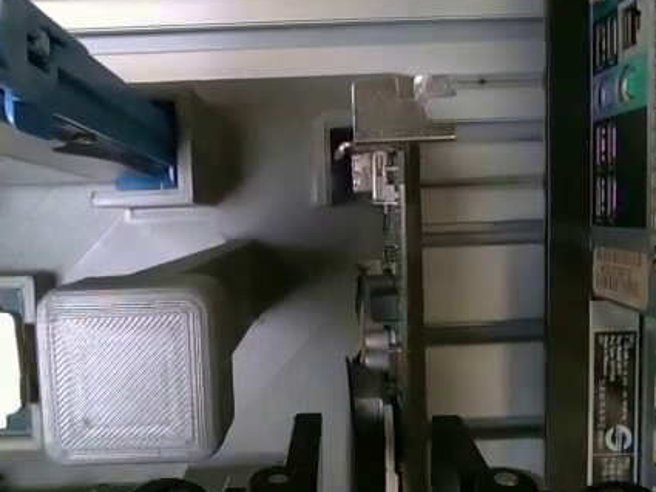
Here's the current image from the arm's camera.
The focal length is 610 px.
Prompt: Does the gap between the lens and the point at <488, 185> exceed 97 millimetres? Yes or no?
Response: yes

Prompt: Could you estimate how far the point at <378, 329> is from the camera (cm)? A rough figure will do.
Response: 16

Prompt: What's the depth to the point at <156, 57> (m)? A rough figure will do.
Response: 0.24

